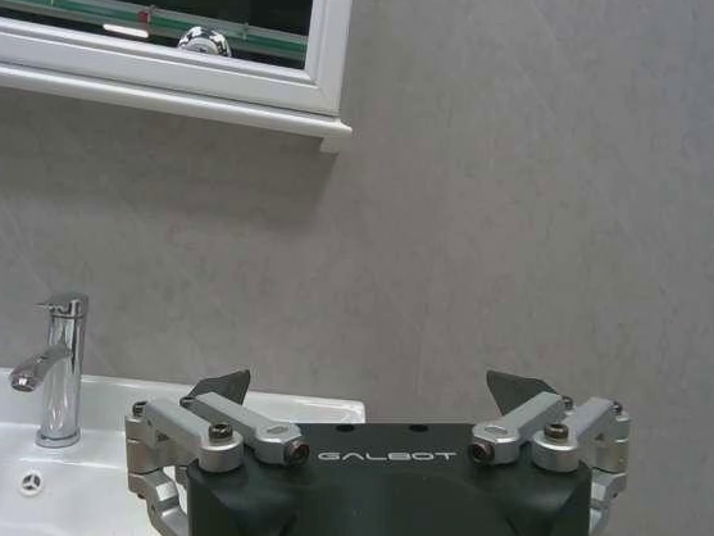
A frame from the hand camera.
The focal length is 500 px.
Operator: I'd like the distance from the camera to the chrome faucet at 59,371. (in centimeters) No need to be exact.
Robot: The chrome faucet at 59,371 sits about 60 centimeters away.
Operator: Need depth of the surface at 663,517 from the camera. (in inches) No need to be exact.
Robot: Approximately 33 inches.
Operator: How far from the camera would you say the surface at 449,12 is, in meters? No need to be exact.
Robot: Roughly 0.75 meters.
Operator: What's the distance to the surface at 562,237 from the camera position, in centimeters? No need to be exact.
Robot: 80 centimeters.
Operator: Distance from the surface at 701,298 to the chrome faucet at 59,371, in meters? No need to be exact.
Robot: Around 0.97 meters.
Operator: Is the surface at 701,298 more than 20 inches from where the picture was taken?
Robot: yes
